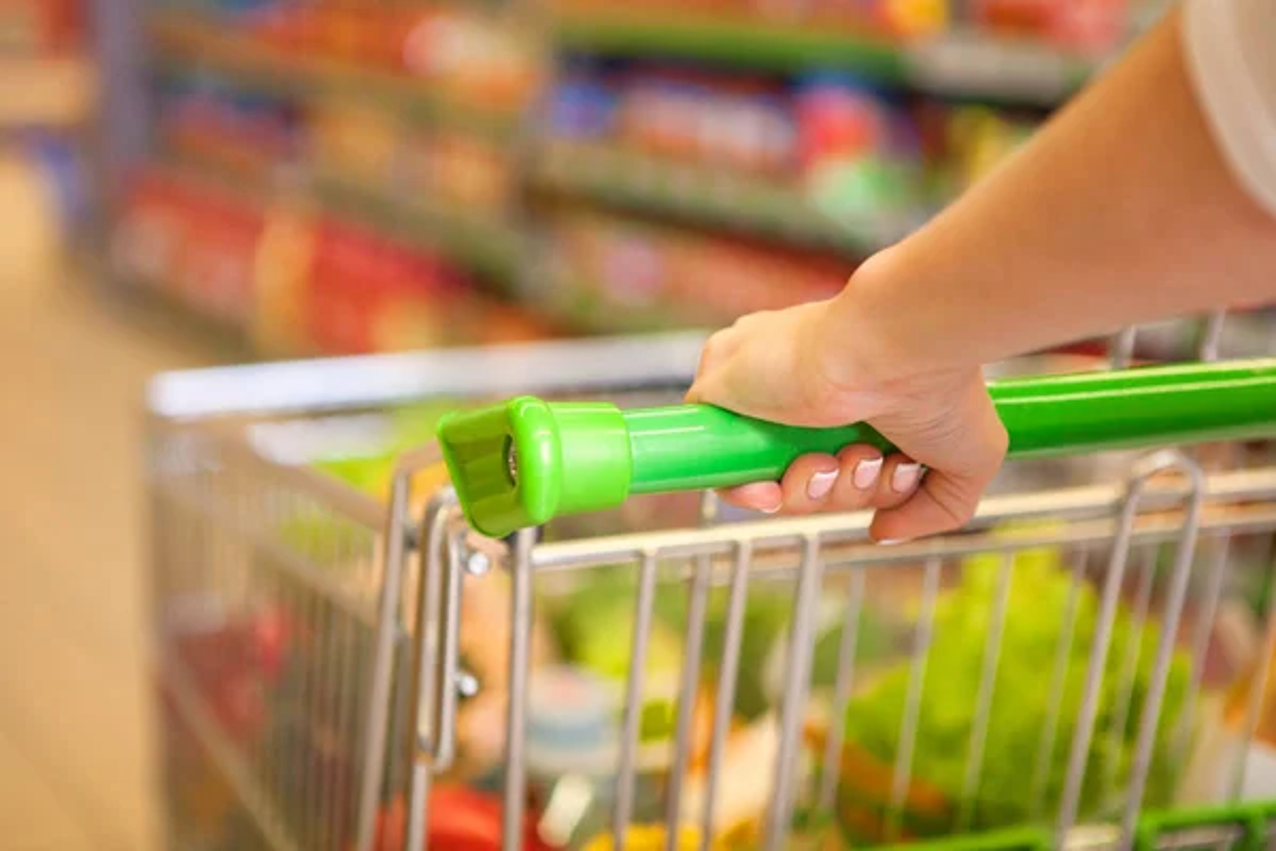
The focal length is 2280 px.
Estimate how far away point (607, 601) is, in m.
1.328
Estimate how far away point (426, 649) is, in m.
0.980
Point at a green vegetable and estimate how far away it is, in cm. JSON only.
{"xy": [1013, 703], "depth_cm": 114.4}
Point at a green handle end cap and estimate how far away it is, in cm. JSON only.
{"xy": [536, 462], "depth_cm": 89.3}
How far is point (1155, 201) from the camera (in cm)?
82.7
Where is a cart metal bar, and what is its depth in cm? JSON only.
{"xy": [420, 375], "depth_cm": 135.6}
